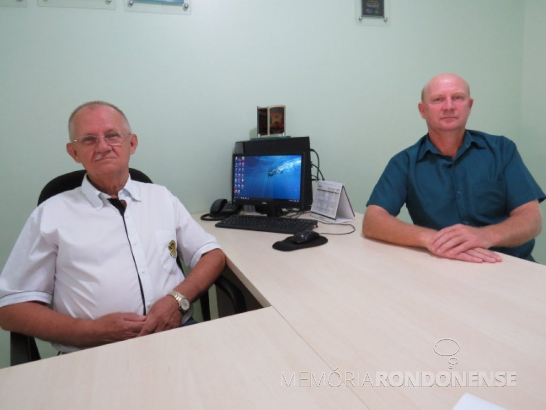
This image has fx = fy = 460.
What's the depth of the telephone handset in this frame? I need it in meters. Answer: approximately 1.93 m
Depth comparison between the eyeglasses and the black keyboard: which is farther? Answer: the black keyboard
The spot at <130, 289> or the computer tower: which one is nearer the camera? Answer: the spot at <130, 289>
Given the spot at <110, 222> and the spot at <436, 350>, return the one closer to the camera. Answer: the spot at <436, 350>
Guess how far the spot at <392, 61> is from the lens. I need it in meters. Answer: approximately 2.26 m
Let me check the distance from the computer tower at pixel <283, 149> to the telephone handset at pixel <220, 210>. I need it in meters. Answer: approximately 0.37 m
